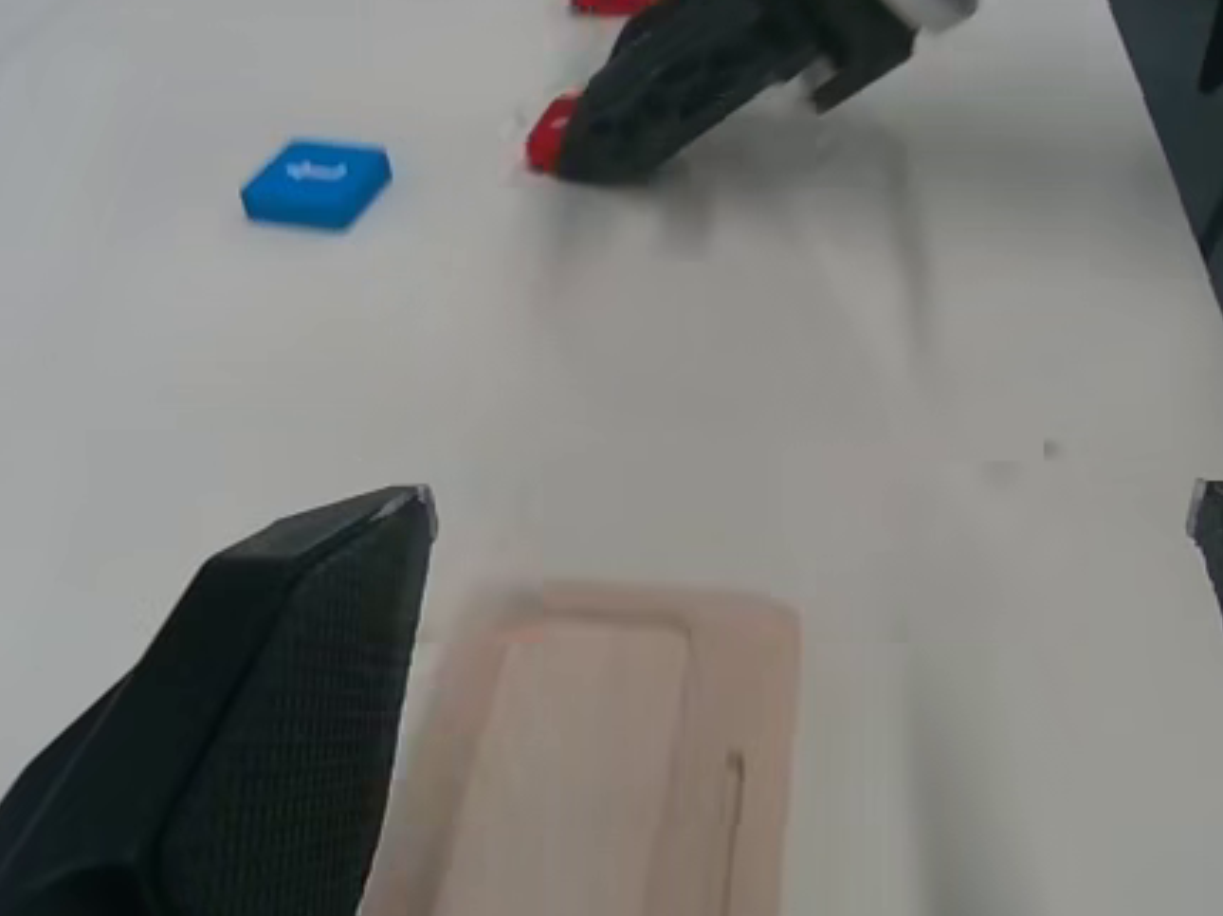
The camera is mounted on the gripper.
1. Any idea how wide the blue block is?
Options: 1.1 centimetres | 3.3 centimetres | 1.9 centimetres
3.3 centimetres
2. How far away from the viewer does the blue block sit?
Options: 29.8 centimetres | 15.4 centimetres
29.8 centimetres
